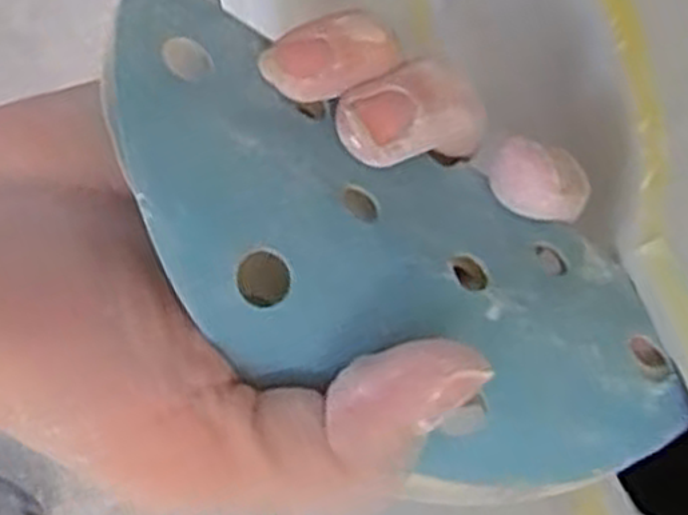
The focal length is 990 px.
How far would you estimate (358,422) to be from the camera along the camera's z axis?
0.166 m

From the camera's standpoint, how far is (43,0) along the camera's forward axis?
52.95 inches

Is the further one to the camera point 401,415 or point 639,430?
point 639,430

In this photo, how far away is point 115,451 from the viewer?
16.4 centimetres

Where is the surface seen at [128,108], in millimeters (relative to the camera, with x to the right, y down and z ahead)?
(-39, -27, 175)

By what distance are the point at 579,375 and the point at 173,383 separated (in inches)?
3.26

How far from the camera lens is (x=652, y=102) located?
21.8 centimetres

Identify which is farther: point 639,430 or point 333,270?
point 639,430

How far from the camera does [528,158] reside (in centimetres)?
20.5

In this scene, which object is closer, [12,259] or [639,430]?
[12,259]

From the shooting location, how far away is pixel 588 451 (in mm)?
201

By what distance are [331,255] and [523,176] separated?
0.047 m

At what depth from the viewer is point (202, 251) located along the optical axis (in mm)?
174

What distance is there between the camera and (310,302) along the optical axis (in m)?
0.180

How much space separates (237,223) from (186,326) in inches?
0.82

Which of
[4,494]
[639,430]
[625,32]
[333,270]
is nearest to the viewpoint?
[333,270]

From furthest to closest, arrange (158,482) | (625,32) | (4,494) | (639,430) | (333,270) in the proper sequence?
(4,494)
(625,32)
(639,430)
(333,270)
(158,482)

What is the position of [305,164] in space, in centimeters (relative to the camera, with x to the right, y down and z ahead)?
(-0.8, -1.8, 19.1)

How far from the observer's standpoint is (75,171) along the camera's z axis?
193mm

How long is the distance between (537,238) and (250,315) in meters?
0.072

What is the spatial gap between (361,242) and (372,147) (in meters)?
0.019

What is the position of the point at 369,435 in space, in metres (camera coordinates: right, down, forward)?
(0.004, 0.029, 0.165)
